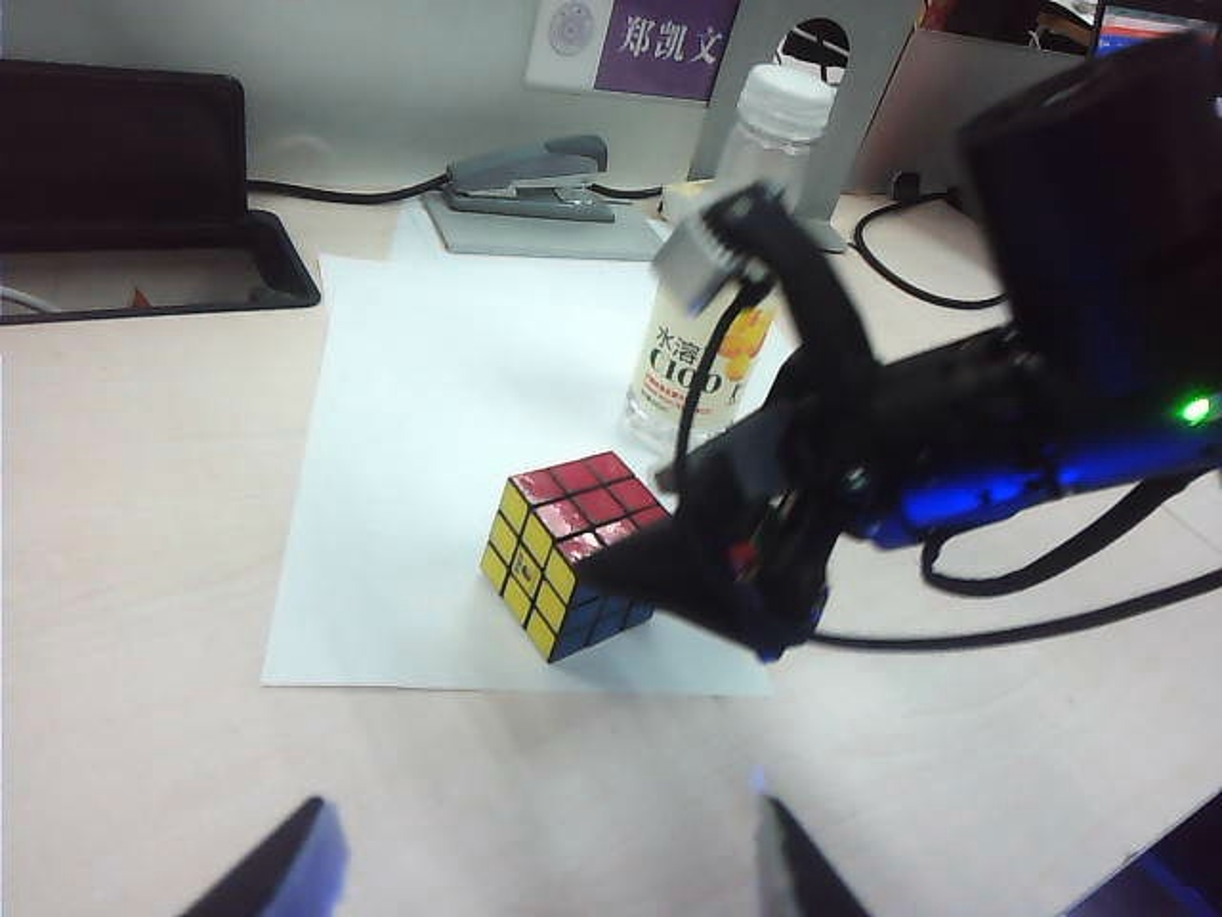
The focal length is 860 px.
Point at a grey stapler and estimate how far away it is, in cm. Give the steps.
Pixel: (537, 180)
Endpoints: (447, 179), (590, 179)
Size in pixels = 590 − 447 = 143 px
Real size ≈ 11.1 cm
Distance from the camera = focal length × real size / size in pixels = 860 × 11.1 / 143 = 66.8 cm
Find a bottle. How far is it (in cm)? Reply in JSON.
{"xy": [783, 104], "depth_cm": 38.3}
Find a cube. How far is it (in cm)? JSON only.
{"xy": [566, 511], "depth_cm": 35.2}
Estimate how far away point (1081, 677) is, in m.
0.446
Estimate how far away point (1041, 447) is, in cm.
25.2
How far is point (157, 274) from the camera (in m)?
0.524
